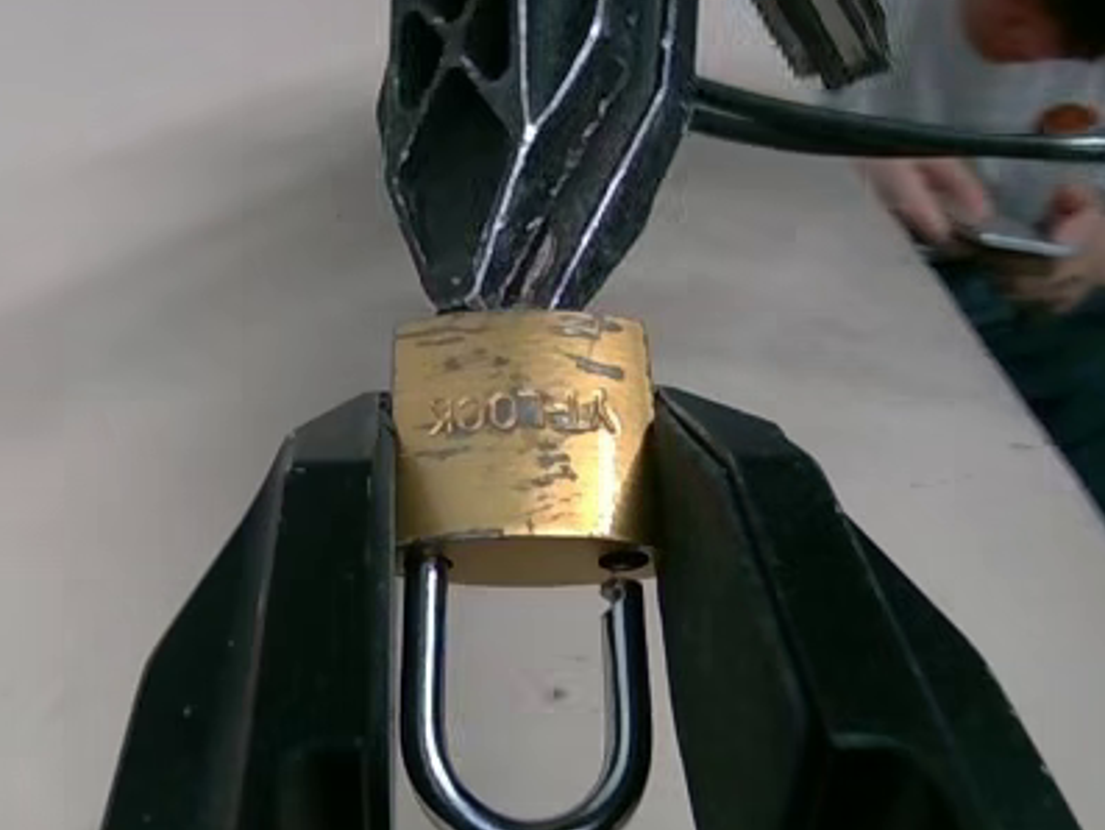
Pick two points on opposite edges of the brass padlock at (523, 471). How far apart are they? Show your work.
Real size: about 2.4 cm
Edges: (523, 313), (523, 583)
Size in pixels = 583 - 313 = 270 px
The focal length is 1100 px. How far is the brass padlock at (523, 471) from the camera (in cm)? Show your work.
Depth = focal length * real size / size in pixels = 1100 * 2.4 / 270 = 9.8 cm
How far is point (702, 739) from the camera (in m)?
0.079
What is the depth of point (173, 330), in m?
0.227
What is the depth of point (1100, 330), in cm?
88.8
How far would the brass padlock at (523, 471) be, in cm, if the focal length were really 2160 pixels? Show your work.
Depth = focal length * real size / size in pixels = 2160 * 2.4 / 270 = 19.2 cm
